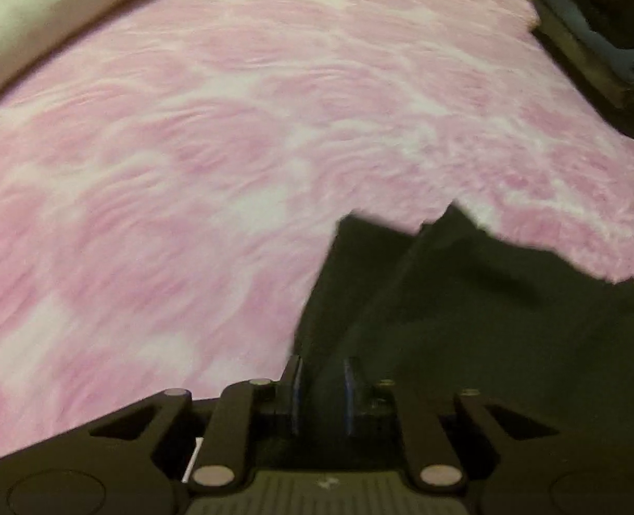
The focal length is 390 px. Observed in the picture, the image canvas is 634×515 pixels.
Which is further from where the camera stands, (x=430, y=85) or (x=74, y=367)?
(x=430, y=85)

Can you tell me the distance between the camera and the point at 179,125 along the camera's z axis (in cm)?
29.9

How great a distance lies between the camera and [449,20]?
0.472 meters

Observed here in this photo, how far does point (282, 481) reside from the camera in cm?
5.9

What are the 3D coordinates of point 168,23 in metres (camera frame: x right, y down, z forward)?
(-0.186, -0.289, 0.388)

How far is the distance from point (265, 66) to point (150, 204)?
0.190 m

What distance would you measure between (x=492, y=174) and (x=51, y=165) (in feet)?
1.244

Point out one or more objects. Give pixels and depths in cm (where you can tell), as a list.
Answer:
- black garment [492,314]
- pink blanket [180,174]: 27.4 cm

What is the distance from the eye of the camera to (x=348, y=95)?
33.6 centimetres

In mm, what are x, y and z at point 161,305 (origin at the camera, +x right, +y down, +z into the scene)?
(-96, 29, 224)

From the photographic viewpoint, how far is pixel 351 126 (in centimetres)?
31.3

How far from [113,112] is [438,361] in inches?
13.10

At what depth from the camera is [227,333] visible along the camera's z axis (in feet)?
0.720

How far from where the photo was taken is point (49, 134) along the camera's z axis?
0.933 feet

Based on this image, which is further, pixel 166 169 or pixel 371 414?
pixel 166 169

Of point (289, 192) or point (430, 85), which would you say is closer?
point (289, 192)

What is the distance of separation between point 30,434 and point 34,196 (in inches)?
7.32

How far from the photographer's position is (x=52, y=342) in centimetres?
20.2
